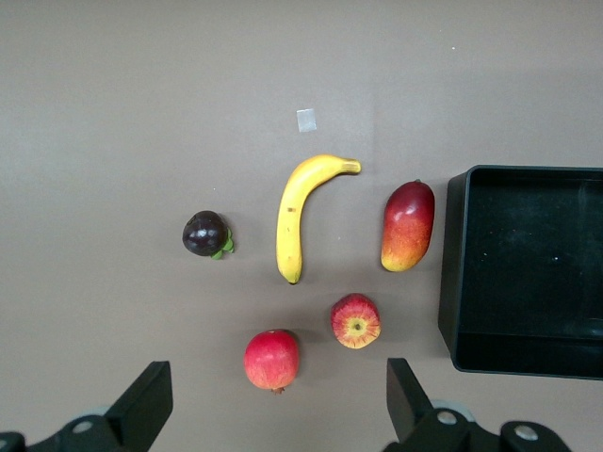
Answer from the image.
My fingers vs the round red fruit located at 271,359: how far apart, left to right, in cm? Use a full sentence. Taken left-right from the claw, the round red fruit located at 271,359 is located 3.3 cm to the left.
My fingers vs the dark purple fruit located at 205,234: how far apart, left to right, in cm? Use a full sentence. Taken left-right from the claw, the dark purple fruit located at 205,234 is located 11.9 cm to the left.
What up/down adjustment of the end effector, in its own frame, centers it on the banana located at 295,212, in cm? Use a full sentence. The TCP, moving up or down in the gripper's frame to center on the banana located at 295,212, needs to go 5.7 cm up.
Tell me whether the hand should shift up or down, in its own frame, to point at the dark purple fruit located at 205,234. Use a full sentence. In gripper coordinates, the vertical direction toward the dark purple fruit located at 205,234 is up.
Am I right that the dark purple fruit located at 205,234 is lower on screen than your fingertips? Nope.
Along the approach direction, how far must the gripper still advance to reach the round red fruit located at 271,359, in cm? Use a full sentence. The gripper's remaining advance to be level with the round red fruit located at 271,359 is 30.4 cm.
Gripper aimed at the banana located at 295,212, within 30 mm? nope
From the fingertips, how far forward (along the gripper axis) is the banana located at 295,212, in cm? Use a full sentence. To be level with the banana located at 295,212, the gripper must still advance 32.4 cm.
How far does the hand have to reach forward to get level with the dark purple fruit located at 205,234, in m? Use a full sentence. Projected onto the approach axis, the distance from the fingertips to the dark purple fruit located at 205,234 comes to 0.316 m.
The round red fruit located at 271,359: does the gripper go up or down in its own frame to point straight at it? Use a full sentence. To aim directly at the round red fruit located at 271,359, the end effector must shift, in its own frame, down.
